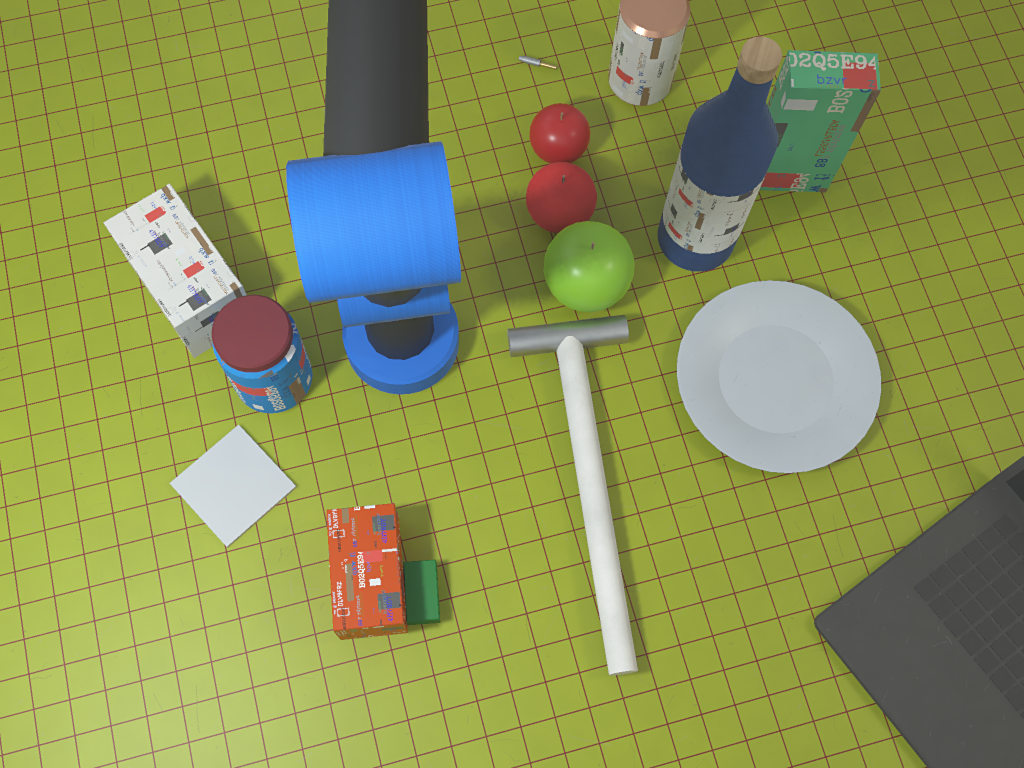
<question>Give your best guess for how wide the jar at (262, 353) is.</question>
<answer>2.7 inches</answer>
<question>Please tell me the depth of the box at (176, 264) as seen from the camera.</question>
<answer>42.7 inches</answer>
